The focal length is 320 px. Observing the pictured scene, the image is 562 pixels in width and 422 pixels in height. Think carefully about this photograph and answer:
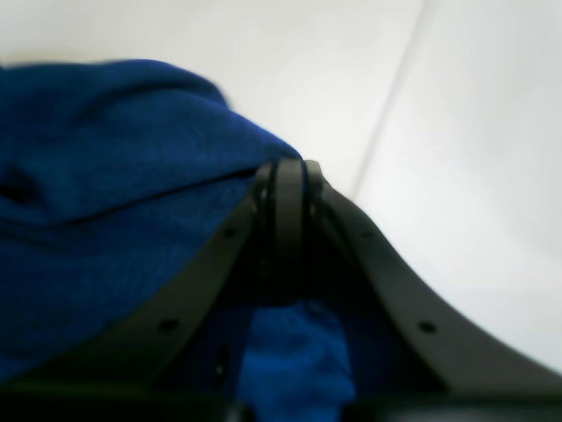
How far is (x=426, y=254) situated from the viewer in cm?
13.8

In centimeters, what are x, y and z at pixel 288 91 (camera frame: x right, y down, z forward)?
(0.4, -5.0, 13.5)

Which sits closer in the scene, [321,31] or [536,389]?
[536,389]

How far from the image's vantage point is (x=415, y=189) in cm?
13.5

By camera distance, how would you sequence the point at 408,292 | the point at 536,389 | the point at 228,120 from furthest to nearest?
the point at 228,120
the point at 408,292
the point at 536,389

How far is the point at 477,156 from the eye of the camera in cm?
13.0

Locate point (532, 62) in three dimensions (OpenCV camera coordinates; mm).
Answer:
(101, -60, 123)

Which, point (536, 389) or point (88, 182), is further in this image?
point (88, 182)

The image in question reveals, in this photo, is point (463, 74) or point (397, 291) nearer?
point (397, 291)

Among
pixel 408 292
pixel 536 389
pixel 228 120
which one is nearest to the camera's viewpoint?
pixel 536 389

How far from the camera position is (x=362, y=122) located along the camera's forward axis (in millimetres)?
133

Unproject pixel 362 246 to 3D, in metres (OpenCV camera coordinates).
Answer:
(0.020, 0.009, 0.076)

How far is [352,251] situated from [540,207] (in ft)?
0.36

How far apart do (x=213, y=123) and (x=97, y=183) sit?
5.2cm

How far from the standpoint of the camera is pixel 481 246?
135 millimetres

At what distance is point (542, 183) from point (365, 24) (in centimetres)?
9.9

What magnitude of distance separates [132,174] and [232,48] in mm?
66

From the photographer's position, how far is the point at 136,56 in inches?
5.54

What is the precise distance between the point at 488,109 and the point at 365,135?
5.1cm

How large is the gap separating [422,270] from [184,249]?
103 millimetres

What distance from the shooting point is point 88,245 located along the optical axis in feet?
0.45

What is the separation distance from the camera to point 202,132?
0.412ft

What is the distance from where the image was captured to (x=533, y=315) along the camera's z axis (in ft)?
0.45
